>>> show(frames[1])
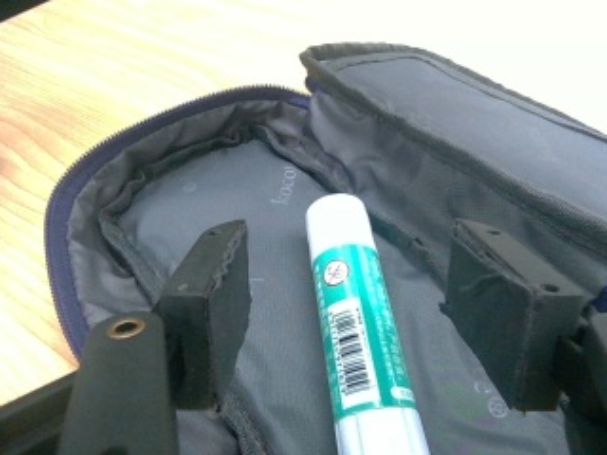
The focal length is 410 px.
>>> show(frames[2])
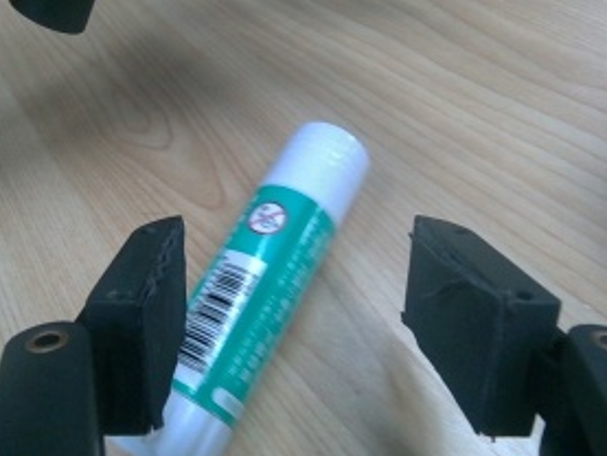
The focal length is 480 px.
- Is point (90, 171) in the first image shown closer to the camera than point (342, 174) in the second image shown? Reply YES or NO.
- NO
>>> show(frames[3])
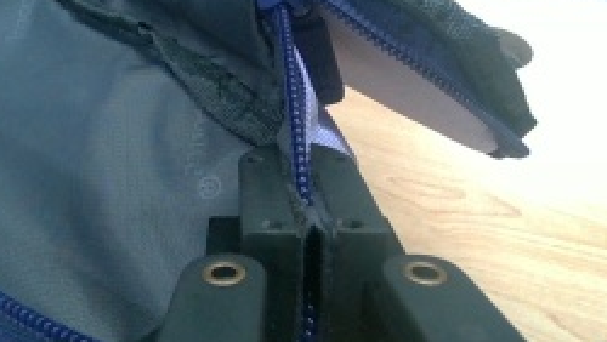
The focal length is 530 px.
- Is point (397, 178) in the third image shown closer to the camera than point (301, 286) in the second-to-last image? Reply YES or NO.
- NO
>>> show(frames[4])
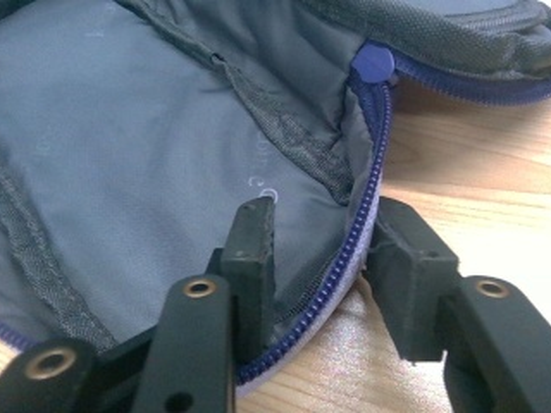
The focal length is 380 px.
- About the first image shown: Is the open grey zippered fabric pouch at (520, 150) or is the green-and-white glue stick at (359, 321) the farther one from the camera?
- the open grey zippered fabric pouch
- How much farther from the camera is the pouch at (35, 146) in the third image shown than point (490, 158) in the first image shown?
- 0.030m
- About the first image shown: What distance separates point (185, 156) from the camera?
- about 0.214m
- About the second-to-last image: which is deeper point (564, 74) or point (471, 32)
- point (564, 74)
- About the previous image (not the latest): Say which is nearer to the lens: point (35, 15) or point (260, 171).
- point (260, 171)
